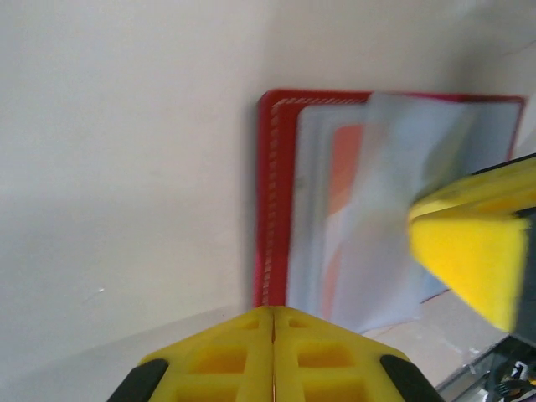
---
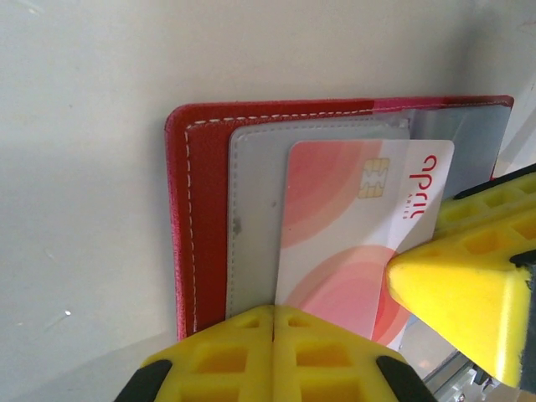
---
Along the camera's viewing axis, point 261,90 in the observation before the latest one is 9cm out.
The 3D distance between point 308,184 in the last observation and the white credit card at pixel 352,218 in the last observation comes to 2cm.
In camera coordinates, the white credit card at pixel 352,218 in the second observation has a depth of 9cm.
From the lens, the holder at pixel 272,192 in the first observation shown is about 10cm away.
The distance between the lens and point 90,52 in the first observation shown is 7cm.
